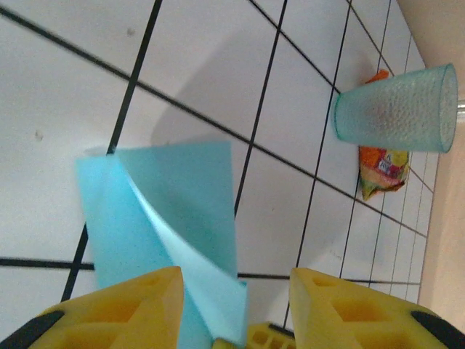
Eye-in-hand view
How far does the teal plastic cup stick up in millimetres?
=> 98
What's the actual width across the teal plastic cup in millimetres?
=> 67
